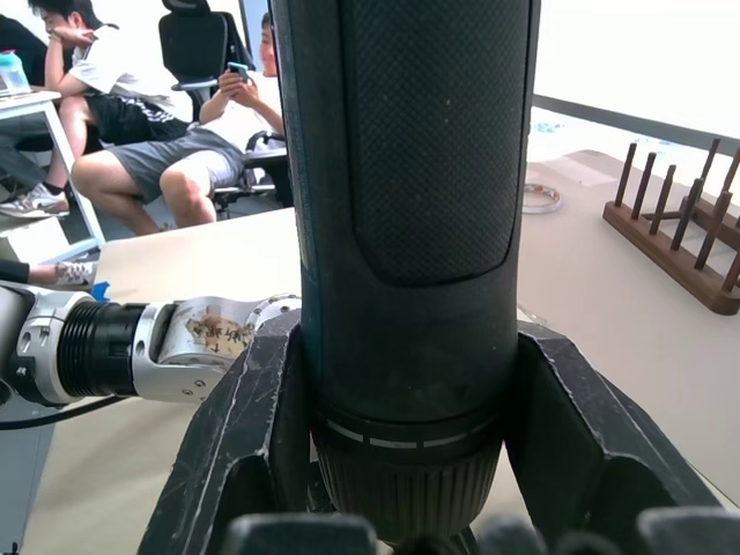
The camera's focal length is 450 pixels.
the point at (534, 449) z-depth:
0.073 m.
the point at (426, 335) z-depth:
0.068 m.
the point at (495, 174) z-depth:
0.063 m.
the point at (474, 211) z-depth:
0.063 m.
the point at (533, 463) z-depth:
0.074 m.
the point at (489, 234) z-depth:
0.065 m.
